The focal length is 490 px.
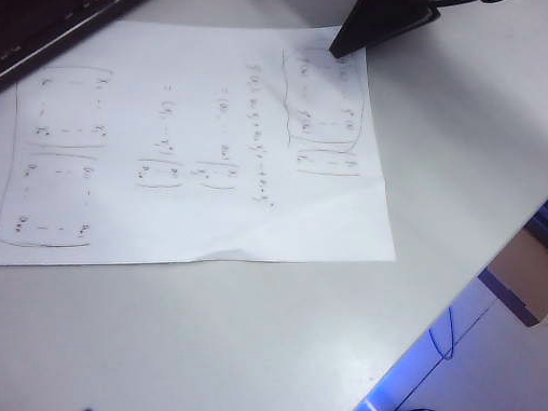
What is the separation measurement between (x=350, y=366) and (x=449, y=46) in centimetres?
30.9

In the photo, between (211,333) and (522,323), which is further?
(522,323)

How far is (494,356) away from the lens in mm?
1144

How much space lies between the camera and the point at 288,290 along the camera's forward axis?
324 mm

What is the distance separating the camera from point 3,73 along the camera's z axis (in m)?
0.353

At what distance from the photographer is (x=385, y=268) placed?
0.340 metres

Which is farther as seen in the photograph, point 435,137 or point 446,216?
point 435,137

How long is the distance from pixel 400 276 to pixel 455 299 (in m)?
0.043

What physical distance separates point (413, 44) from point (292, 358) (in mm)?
303

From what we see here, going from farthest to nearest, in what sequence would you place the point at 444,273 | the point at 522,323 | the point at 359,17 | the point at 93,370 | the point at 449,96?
the point at 522,323
the point at 449,96
the point at 359,17
the point at 444,273
the point at 93,370

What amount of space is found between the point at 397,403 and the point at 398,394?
0.021 metres

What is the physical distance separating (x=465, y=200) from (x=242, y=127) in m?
0.182

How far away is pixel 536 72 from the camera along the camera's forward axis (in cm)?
45.1

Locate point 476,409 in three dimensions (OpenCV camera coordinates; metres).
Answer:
(0.463, 0.467, 1.084)

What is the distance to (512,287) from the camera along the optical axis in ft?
3.949

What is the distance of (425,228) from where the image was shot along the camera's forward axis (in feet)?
1.179

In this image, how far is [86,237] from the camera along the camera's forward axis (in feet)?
1.061

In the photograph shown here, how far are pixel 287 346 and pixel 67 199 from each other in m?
0.174

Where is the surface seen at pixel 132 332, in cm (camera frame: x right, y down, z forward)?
(-8.5, 7.7, 30.0)

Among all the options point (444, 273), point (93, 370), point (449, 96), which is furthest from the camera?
point (449, 96)

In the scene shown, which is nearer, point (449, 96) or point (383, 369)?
point (383, 369)

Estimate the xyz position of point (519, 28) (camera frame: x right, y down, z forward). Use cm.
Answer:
(24.1, -17.4, 47.5)

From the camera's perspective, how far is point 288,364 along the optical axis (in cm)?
30.2
